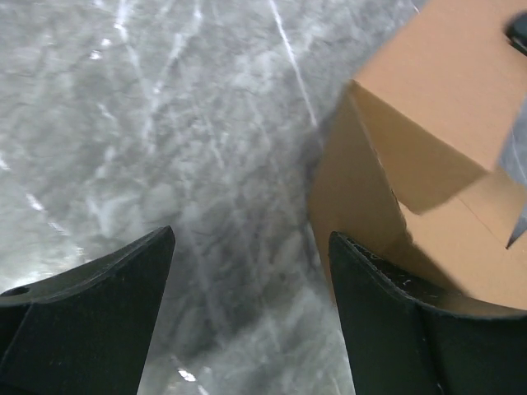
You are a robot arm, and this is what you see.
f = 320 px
The gap between the jaw tips and the box at (410, 181) is about 2.9 in.
